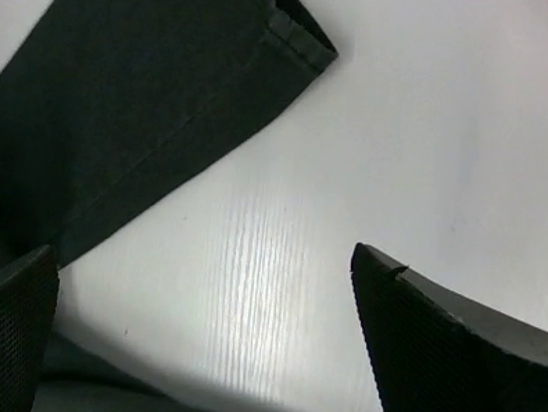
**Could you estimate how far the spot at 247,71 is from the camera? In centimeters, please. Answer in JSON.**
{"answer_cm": 36.2}

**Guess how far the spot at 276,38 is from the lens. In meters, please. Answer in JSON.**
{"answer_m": 0.350}

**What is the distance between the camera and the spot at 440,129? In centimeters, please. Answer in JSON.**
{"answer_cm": 33.2}

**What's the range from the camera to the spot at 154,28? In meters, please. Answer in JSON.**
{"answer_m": 0.390}

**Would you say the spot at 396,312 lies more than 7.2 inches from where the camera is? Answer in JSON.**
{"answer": false}

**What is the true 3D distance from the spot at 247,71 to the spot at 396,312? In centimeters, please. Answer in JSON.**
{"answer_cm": 27.0}

